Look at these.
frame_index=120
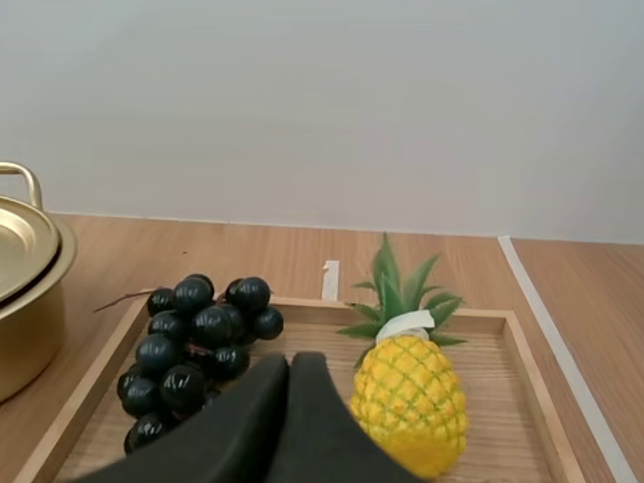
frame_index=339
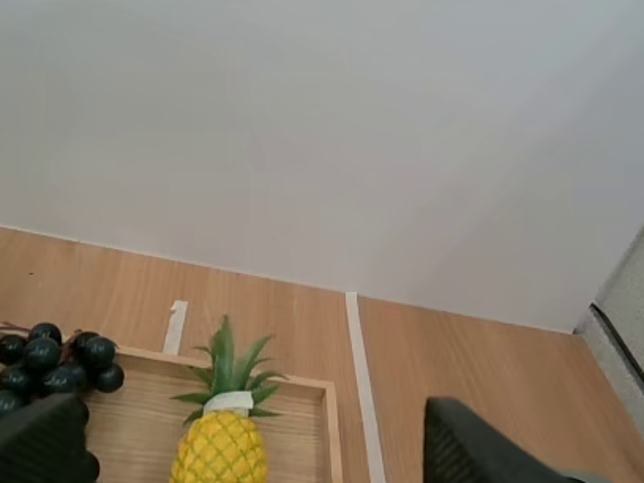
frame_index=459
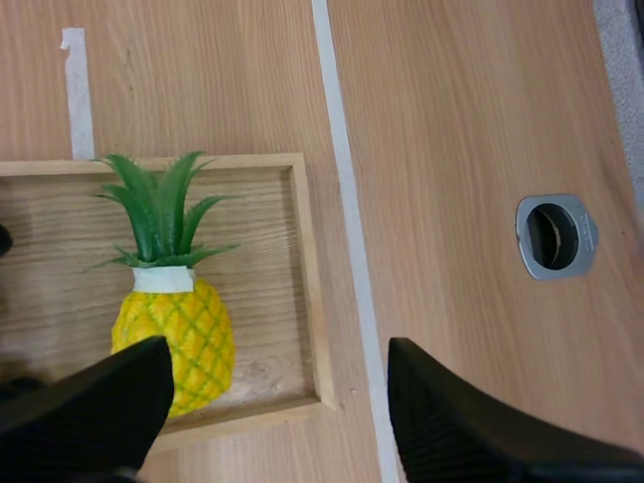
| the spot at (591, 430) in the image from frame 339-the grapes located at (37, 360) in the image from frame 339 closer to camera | grapes located at (37, 360) in the image from frame 339 |
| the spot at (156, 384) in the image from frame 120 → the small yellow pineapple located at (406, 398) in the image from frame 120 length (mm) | 121 |
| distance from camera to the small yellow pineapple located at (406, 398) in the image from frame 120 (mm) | 231 |
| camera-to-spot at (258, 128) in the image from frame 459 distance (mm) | 264 |
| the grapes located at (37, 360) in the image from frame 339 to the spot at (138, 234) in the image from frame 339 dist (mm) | 227 |
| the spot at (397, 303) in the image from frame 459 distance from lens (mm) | 275 |
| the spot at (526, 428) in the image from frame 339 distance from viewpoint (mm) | 529 |
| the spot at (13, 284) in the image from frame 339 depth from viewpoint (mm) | 509 |
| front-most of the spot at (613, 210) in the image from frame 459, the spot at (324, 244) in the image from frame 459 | spot at (324, 244) in the image from frame 459 |
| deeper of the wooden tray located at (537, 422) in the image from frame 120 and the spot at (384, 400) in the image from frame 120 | wooden tray located at (537, 422) in the image from frame 120 |
